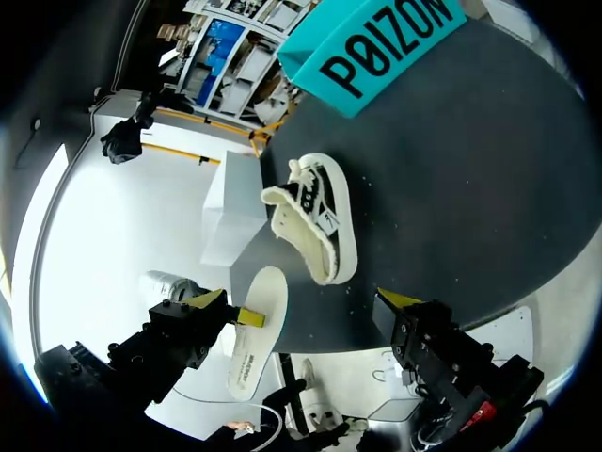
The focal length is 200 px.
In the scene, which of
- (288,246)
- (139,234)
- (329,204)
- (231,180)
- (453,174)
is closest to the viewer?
(453,174)

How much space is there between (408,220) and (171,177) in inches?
84.48

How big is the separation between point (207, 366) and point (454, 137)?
1.827m

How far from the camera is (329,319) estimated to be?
0.335 m

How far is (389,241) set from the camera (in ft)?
0.887

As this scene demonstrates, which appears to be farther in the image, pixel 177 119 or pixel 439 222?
pixel 177 119

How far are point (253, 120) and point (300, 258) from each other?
102.36 inches

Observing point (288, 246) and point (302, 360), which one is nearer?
point (288, 246)

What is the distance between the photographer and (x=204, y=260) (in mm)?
725

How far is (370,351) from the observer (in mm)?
956

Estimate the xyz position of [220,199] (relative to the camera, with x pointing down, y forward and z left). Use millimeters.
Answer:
(-113, 859, 377)

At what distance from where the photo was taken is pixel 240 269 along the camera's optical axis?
2.390ft

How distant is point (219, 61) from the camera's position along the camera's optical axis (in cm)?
141.8

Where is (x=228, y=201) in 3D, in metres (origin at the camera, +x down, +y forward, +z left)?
(-0.062, 0.543, 0.214)

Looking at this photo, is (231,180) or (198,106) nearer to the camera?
(231,180)

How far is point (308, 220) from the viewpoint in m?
0.290

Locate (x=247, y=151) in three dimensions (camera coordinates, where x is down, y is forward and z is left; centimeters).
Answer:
(-92.3, 235.5, 69.5)

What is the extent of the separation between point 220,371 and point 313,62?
1.844 metres

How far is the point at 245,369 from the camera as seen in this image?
0.240 m

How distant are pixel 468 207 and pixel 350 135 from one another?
0.874 feet

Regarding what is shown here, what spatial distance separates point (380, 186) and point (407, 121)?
124 millimetres

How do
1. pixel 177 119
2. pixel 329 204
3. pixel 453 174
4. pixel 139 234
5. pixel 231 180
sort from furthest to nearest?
pixel 177 119 → pixel 139 234 → pixel 231 180 → pixel 329 204 → pixel 453 174

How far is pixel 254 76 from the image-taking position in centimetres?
168.1
